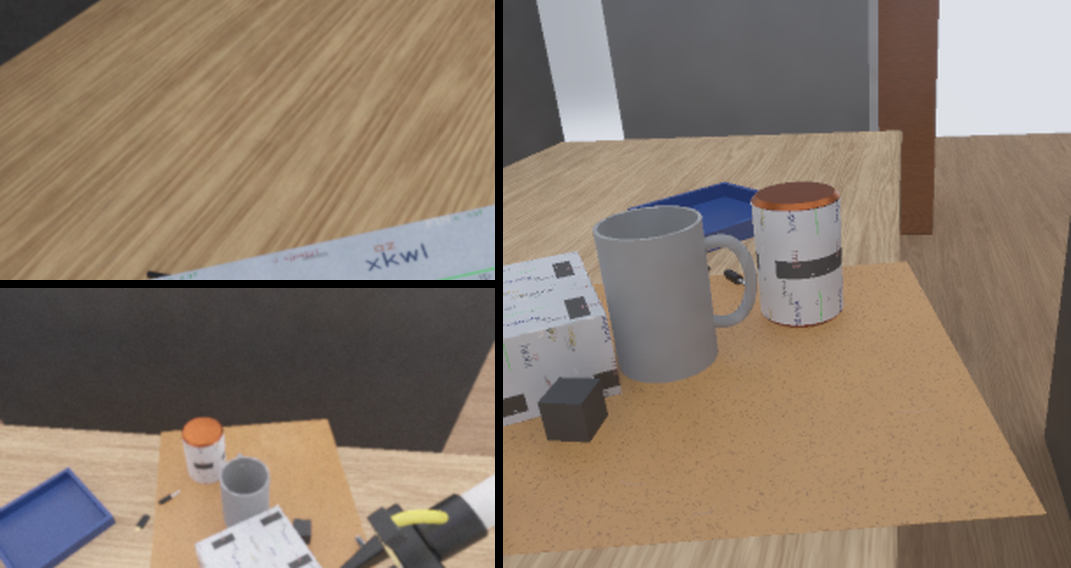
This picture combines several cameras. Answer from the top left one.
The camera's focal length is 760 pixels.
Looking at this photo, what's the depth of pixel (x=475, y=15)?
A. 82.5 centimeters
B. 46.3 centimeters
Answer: B
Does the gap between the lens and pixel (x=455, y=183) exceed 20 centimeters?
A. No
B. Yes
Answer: B
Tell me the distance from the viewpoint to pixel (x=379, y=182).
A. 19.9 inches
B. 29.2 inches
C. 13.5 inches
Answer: C
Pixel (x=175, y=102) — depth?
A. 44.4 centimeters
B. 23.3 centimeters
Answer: A
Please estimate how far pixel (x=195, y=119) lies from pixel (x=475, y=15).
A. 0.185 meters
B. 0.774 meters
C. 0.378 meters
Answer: A
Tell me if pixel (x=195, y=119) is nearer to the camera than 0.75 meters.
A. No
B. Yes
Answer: B
